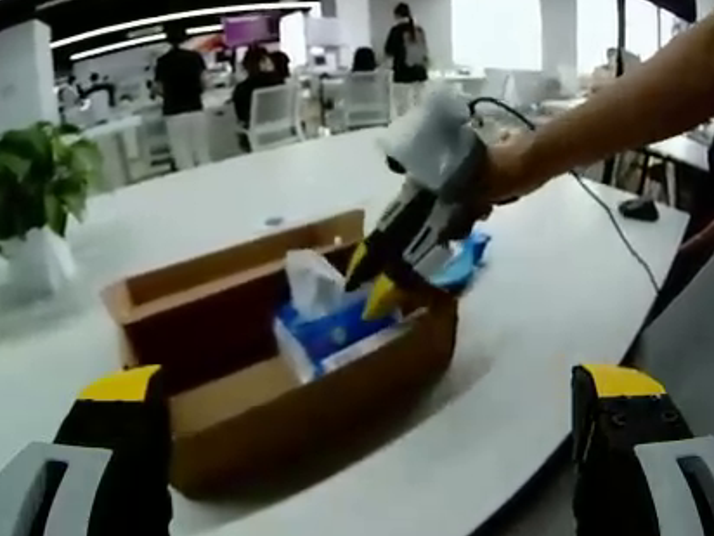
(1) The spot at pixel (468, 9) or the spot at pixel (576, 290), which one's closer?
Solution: The spot at pixel (576, 290) sits closer.
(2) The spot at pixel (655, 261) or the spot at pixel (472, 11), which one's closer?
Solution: The spot at pixel (655, 261) sits closer.
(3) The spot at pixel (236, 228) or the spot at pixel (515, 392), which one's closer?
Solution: The spot at pixel (515, 392) sits closer.
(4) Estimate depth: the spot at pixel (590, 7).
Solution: I'd say 312.3 cm.
